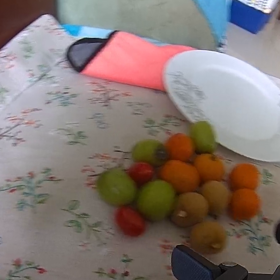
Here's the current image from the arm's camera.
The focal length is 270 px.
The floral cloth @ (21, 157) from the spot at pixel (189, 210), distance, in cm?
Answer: 16.0 cm
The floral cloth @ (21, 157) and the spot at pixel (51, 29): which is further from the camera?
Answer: the spot at pixel (51, 29)
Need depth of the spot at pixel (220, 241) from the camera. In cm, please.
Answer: 19.0 cm
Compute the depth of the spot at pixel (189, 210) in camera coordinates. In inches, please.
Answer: 8.1 in
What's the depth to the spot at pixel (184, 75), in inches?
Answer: 13.8 in
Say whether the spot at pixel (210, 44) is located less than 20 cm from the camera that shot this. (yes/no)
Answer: no
